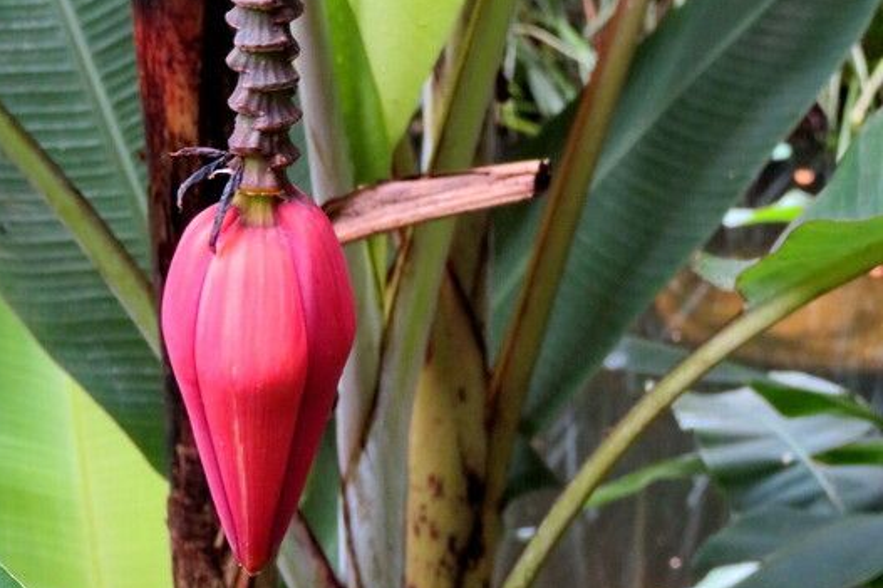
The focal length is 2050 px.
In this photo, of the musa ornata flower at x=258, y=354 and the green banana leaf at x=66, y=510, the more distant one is the green banana leaf.
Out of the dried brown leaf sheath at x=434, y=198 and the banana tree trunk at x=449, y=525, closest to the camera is the dried brown leaf sheath.
